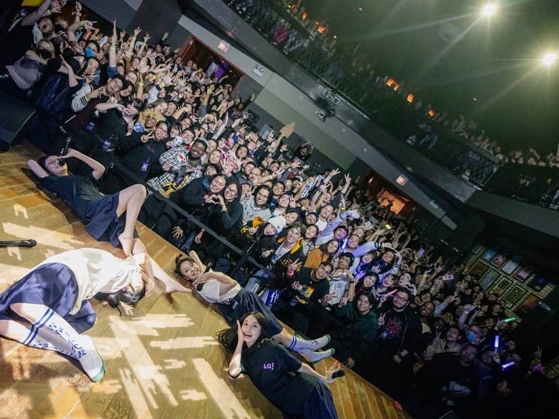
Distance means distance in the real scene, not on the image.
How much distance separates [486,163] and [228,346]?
11.3m

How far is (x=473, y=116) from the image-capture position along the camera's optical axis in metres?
13.5

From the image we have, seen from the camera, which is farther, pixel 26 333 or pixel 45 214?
pixel 45 214

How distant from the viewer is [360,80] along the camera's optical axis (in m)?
11.5

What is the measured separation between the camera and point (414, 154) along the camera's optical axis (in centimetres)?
1146

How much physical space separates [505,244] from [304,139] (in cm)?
746

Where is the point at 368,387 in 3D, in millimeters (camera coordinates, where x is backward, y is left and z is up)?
(-4692, -1318, -2694)

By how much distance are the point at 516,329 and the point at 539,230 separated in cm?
261

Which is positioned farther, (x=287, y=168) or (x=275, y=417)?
(x=287, y=168)

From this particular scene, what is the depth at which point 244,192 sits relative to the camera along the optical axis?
476 cm

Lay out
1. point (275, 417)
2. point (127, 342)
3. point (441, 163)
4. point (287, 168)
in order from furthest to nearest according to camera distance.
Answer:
point (441, 163) > point (287, 168) > point (275, 417) > point (127, 342)

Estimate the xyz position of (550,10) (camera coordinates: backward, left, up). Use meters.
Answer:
(-9.28, -7.69, 5.71)

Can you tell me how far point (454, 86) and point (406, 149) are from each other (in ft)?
14.8

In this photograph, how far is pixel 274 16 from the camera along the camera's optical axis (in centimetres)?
1013

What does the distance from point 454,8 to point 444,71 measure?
2.45m

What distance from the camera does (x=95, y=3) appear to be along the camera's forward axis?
23.4ft

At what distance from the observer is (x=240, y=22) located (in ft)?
32.3

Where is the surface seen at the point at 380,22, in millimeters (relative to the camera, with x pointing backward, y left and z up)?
(-13206, -4287, 8064)

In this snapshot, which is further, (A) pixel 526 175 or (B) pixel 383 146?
(B) pixel 383 146

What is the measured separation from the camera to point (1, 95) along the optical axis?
344cm

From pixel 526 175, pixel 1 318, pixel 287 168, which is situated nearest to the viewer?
pixel 1 318

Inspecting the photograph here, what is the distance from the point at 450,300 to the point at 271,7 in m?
10.2

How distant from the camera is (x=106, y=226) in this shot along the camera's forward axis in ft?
10.7
